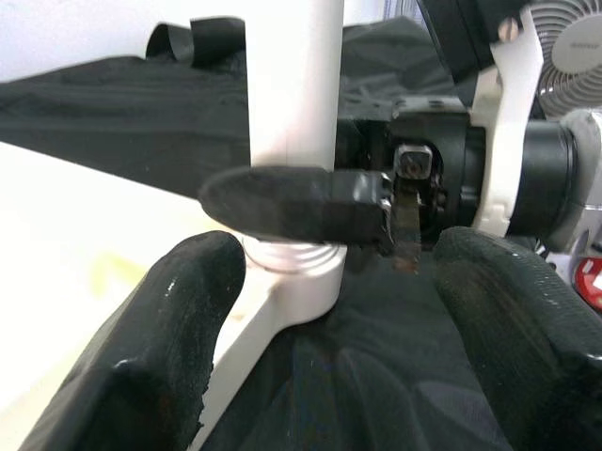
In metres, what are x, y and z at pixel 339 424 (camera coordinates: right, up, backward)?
(0.017, -0.093, -0.179)

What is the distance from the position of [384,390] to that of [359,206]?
115 millimetres

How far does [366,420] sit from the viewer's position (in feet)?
0.590

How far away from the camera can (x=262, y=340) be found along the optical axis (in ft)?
0.641

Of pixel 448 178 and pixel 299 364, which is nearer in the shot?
pixel 448 178

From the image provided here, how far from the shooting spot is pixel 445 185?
0.426 ft

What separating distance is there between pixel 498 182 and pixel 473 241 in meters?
0.052

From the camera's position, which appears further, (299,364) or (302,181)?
(299,364)

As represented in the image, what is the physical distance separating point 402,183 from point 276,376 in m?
0.127

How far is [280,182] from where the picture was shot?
12.7 cm

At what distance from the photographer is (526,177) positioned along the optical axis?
5.05 inches

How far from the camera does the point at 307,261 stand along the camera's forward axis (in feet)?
0.610

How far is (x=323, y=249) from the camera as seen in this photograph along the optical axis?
186 millimetres

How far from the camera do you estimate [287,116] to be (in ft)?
0.474

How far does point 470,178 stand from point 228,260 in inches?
3.47

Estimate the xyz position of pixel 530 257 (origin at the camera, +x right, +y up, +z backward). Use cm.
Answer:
(4.4, -0.6, -7.3)

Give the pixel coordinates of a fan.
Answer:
(574, 27)
